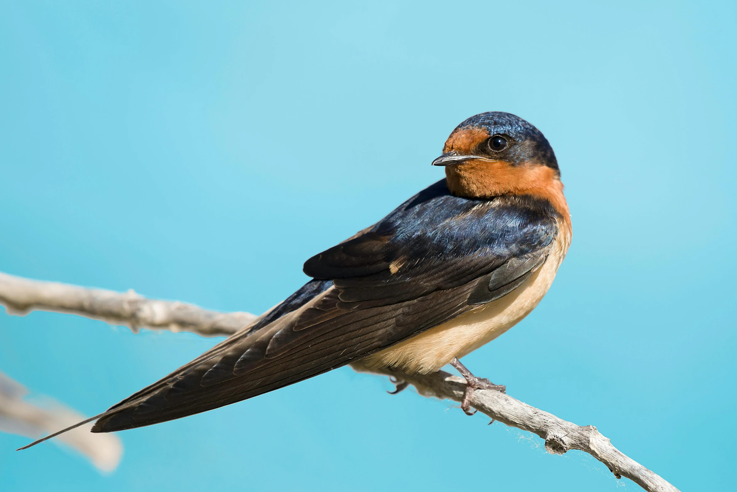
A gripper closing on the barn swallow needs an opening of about 51 millimeters.
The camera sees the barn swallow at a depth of 230 millimeters.
